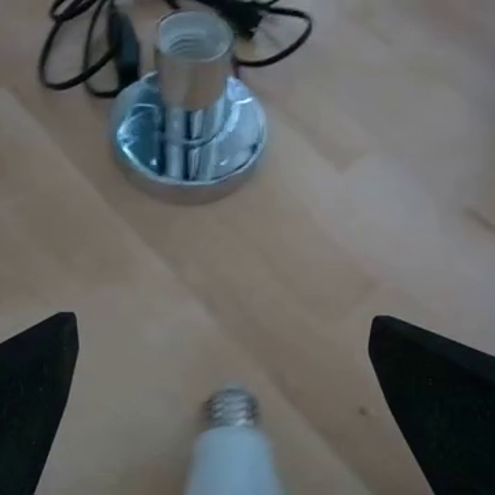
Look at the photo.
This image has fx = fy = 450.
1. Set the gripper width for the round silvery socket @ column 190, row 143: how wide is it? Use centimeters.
That'd be about 9 centimeters.
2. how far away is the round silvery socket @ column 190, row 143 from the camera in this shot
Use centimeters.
26 centimeters or so.
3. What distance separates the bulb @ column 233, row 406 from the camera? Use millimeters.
Around 185 millimeters.
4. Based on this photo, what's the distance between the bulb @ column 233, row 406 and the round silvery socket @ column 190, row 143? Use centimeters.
Just about 15 centimeters.
